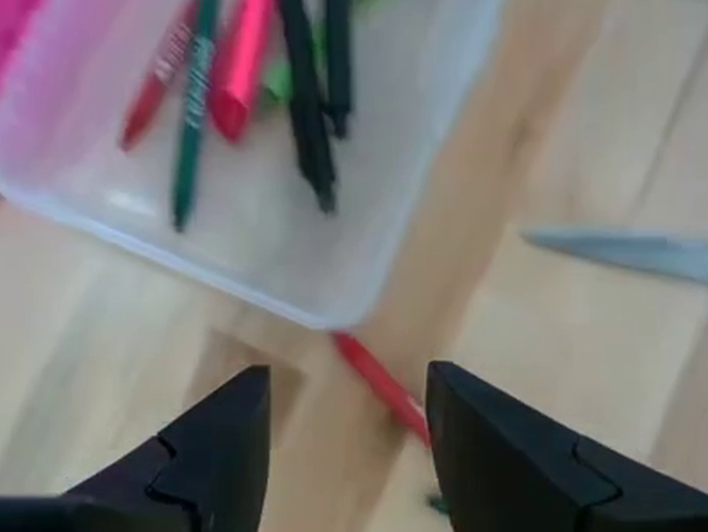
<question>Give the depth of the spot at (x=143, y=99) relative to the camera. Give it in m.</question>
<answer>0.205 m</answer>
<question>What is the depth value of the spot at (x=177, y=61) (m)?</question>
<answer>0.210 m</answer>
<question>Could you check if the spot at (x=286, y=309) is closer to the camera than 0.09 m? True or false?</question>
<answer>False</answer>
